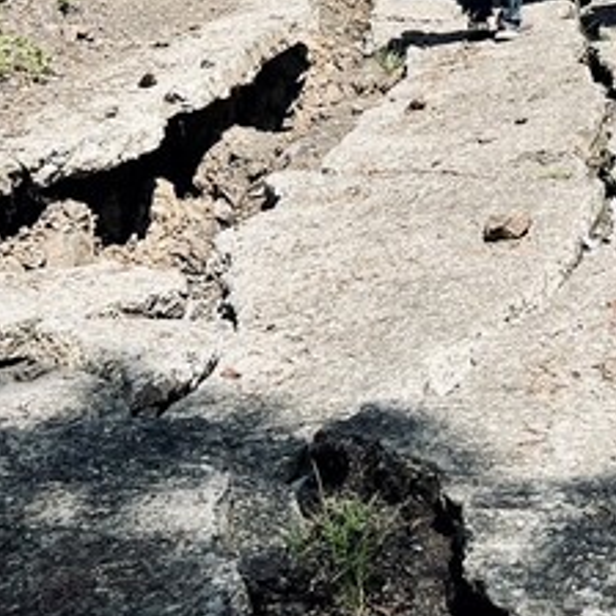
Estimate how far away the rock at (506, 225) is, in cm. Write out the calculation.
Edge pixels: (482, 229), (531, 224)
Actual span ≈ 16.1 cm
Span in pixels = √((531 - 482)² + (229 - 224)²) = 49 px
Focal length ≈ 1410 px
Distance from the camera = focal length · actual span / span in pixels = 1410 · 16.1 / 49 = 463.3 cm
